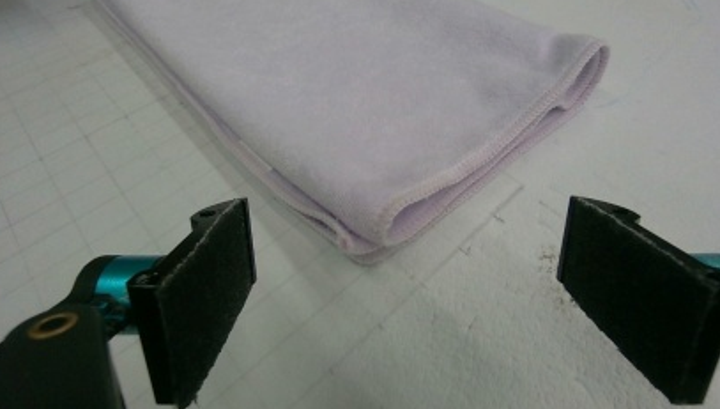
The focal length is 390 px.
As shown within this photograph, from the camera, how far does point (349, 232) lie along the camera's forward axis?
0.17 m

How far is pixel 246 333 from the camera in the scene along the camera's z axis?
14.4 cm

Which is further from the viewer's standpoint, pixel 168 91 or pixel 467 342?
pixel 168 91

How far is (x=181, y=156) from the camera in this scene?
8.08 inches

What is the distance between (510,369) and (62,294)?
178 mm

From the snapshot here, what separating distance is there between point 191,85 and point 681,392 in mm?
258

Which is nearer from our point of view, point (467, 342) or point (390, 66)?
point (467, 342)

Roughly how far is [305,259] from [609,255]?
112 mm

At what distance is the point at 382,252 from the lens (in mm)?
162

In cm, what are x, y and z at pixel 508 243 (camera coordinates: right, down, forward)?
(6.2, 1.6, 16.0)

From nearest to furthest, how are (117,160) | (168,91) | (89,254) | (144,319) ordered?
(144,319)
(89,254)
(117,160)
(168,91)

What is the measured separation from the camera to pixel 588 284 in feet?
0.28

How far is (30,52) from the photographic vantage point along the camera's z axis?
28.2 cm

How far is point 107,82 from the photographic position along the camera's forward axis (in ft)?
0.83

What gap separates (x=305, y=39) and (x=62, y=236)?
0.588ft

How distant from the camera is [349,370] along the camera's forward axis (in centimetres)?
13.4

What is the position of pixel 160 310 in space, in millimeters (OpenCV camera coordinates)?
(-33, 17, 63)

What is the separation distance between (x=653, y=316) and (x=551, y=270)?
84 millimetres

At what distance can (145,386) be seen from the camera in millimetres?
135

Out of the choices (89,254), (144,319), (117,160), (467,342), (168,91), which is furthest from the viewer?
(168,91)

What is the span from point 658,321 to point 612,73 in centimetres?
20.7

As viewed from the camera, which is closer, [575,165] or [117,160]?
[575,165]

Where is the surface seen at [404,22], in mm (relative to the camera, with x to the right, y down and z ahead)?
(31, -127, 266)
